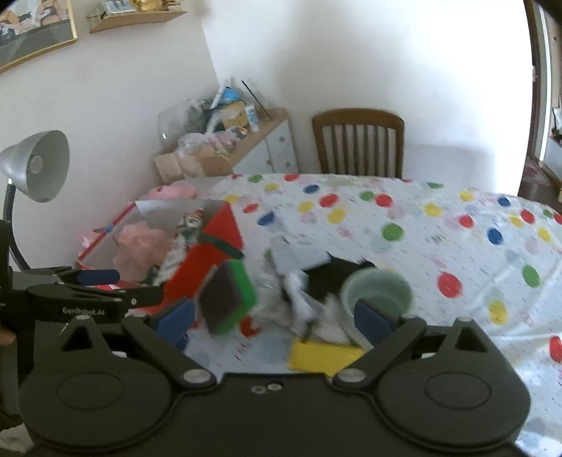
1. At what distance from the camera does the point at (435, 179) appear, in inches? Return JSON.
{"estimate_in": 44.9}
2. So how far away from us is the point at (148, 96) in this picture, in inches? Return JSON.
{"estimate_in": 32.5}
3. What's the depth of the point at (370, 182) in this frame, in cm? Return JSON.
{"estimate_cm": 60.4}
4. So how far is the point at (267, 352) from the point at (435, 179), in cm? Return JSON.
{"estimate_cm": 124.2}
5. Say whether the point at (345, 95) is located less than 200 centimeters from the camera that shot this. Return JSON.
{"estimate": true}
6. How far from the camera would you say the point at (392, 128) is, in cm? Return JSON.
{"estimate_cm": 98.7}
